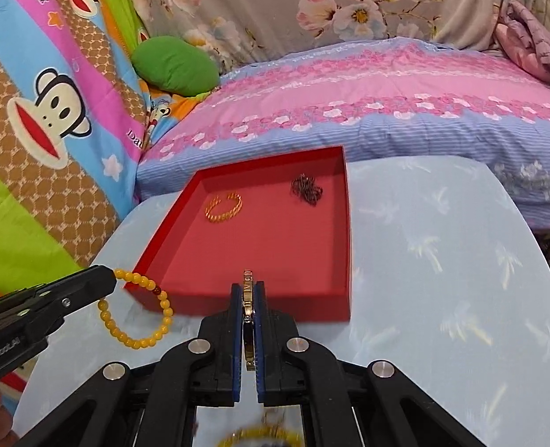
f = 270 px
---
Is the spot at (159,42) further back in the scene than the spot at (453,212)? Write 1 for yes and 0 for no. 1
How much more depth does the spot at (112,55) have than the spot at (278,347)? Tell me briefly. It's 18.8 inches farther away.
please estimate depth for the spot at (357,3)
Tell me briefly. About 31.1 inches from the camera.
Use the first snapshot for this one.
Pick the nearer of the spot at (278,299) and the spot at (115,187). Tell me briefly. the spot at (278,299)
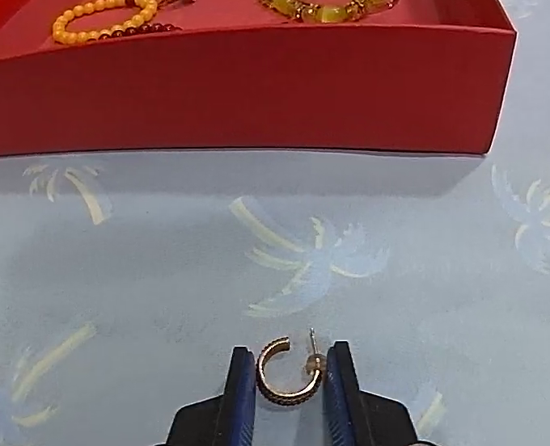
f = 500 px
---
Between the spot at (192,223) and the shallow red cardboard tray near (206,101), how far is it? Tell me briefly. I'd say 1.6 inches.
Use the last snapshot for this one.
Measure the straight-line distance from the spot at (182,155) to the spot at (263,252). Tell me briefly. Roughly 2.2 inches.
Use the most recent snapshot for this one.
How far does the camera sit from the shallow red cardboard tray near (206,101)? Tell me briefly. Approximately 6.5 inches.
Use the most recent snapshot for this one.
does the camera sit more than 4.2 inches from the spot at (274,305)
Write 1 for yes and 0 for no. 1
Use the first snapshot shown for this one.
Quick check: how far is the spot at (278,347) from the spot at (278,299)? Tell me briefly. 5.6 inches
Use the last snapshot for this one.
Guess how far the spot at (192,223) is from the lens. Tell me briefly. 6.4 inches or so.
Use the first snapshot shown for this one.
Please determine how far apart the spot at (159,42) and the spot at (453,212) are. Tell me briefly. It comes to 41.3 inches.
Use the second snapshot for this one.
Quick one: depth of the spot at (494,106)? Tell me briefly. Estimated at 5.9 inches.
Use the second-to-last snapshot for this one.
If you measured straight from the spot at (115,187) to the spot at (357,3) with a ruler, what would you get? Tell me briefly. About 42.6 inches apart.
